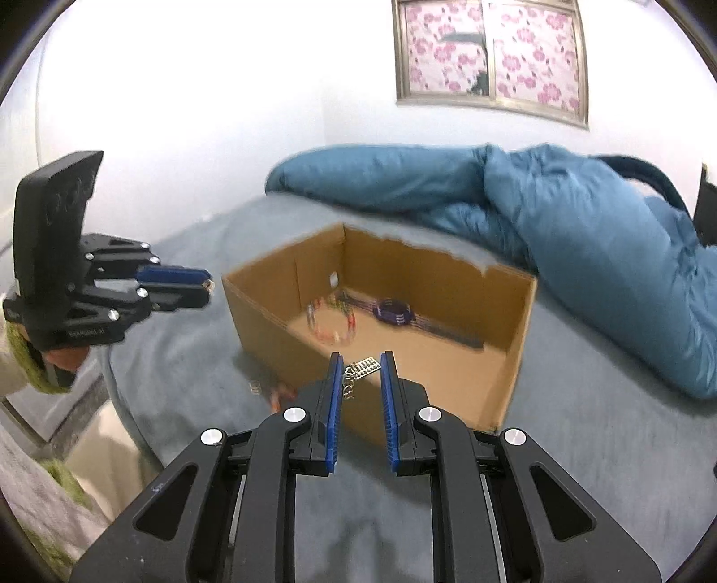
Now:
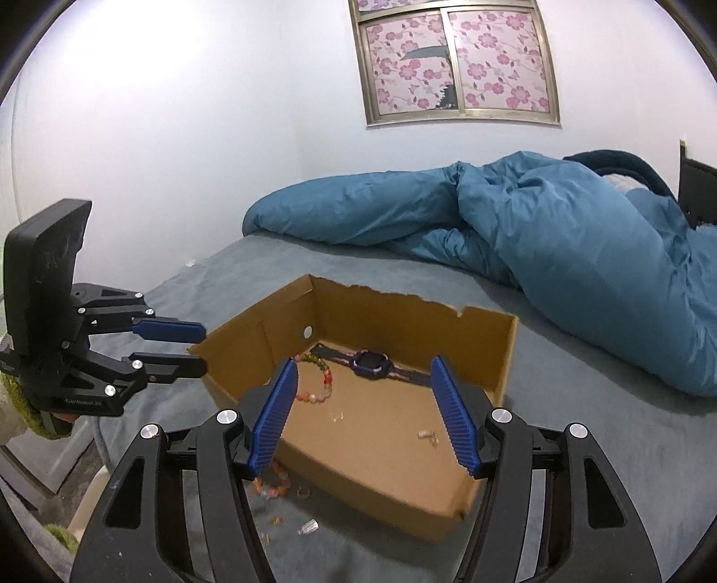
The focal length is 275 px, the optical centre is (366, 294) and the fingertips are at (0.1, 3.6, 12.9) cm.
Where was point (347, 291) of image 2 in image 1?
[379, 243]
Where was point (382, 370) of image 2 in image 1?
[404, 319]
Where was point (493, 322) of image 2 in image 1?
[512, 285]
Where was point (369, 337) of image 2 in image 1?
[394, 288]
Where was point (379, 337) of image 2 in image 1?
[404, 289]
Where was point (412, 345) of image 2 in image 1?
[435, 299]
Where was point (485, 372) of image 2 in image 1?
[501, 330]
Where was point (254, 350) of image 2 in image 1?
[284, 288]
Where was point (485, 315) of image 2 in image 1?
[505, 277]
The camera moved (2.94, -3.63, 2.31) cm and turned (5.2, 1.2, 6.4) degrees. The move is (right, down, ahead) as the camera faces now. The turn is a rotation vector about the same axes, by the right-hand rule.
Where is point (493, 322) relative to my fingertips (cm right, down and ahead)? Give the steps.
Same point in image 1: (512, 285)
Lens distortion: too large to triangulate
Depth ≈ 27.4 cm
Right of the camera ≈ 13.7 cm
Down from the camera ≈ 3.0 cm
Offset = (right, down, depth) − fingertips = (13.7, 3.0, 27.4) − (0.1, 3.6, 12.9) = (13.6, -0.6, 14.5) cm
Between the fingers? no
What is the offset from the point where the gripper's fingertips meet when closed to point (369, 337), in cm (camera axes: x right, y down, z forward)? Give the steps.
Same point in image 1: (394, 288)
Lens distortion: small
Corrected for the turn = (394, 288) rotated by (-5.2, -1.2, -6.4) degrees = (389, 310)
Shift in y = 310 − 337 = -27 px
Pixels from centre = 310 − 294 = 16 px
Depth = (focal length × move down − pixels from centre × move ahead) / shift = (275 × (-3.63) − 16 × 2.31) / (-27) = (-998.25 − 36.96) / (-27) = -1035.21 / (-27) = 38.3 cm
Right of the camera = (x − centre x) × depth / focal length = (369 − 366) × 38.3 / 275 = 0.4 cm
Down from the camera = (y − centre y) × depth / focal length = (337 − 294) × 38.3 / 275 = 6.0 cm
Offset = (right, down, depth) − fingertips = (0.4, 6.0, 38.3) − (0.1, 3.6, 12.9) = (0.3, 2.4, 25.4) cm
Between the fingers? no
